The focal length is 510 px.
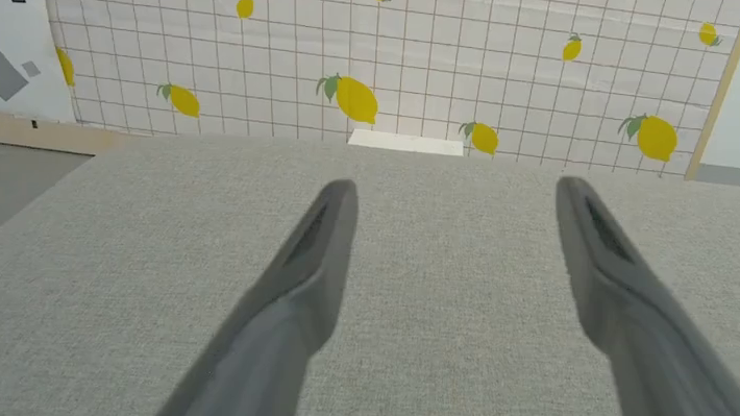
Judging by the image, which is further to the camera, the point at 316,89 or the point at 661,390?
the point at 316,89

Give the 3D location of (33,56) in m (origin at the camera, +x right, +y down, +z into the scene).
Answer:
(-0.637, -0.290, 1.015)

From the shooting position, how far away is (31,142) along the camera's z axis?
113.8cm

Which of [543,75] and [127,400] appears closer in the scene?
[127,400]

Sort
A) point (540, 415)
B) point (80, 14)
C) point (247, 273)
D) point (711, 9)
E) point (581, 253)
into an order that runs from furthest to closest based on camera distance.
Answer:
point (80, 14) → point (711, 9) → point (247, 273) → point (540, 415) → point (581, 253)

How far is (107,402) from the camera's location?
0.829ft

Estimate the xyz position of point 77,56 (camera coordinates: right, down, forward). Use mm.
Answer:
(-551, -289, 1006)

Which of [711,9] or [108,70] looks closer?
[711,9]

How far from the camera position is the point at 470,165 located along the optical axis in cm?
45.8

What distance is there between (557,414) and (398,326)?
9.1cm

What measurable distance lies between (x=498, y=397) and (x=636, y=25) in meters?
0.799

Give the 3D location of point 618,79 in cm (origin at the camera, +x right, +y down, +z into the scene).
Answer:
(45.3, -23.3, 85.9)

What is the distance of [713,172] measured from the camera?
109.2 cm

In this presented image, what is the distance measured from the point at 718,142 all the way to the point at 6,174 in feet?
4.970

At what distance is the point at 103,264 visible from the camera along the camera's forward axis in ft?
1.092

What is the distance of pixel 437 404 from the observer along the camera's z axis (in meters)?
0.245

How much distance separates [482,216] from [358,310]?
13.0 centimetres

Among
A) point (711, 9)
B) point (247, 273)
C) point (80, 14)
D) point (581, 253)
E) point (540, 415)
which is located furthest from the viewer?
point (80, 14)

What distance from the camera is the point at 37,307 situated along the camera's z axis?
0.305 metres

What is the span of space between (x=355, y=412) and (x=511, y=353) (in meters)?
0.084

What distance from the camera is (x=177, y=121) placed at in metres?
1.046

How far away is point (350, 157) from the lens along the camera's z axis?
459 mm

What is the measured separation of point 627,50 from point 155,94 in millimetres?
893
